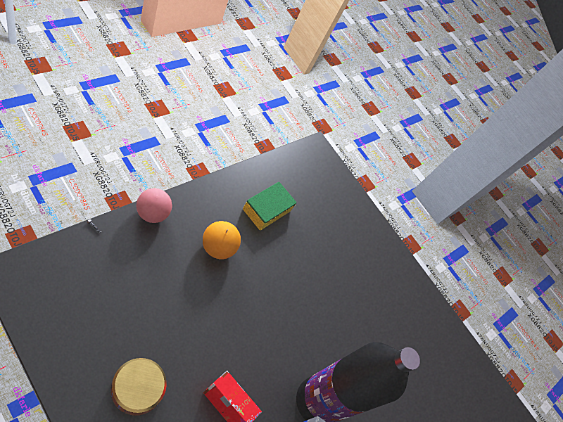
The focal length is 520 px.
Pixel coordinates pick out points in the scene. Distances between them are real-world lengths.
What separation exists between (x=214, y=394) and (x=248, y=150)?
1440 mm

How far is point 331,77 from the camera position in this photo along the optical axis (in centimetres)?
258.9

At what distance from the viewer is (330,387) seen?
817mm

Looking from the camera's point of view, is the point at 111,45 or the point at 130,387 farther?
the point at 111,45

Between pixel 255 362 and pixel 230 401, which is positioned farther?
pixel 255 362

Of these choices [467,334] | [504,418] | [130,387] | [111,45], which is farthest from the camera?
[111,45]

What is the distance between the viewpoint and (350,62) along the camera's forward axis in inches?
106.45

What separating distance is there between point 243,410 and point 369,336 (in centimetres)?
33.9

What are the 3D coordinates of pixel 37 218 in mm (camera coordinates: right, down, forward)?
(-813, 25, 1722)

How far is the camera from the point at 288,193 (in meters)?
1.11

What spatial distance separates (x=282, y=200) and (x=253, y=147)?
113.0 centimetres

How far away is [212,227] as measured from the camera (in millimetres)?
985

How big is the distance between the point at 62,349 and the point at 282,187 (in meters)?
0.53

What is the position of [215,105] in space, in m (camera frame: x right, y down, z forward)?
(-0.285, -0.455, 2.234)

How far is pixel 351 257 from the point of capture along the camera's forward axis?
1.14m

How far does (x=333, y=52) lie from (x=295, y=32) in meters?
0.31

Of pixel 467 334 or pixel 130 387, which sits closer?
pixel 130 387

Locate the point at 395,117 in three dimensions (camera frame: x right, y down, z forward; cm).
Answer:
(57.4, -47.1, 260.9)

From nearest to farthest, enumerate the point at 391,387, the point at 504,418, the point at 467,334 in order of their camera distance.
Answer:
the point at 391,387 → the point at 504,418 → the point at 467,334

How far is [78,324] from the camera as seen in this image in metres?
0.87

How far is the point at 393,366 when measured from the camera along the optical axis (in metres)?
0.71

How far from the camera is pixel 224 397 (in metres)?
0.82

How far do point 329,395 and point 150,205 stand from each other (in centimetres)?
46.1
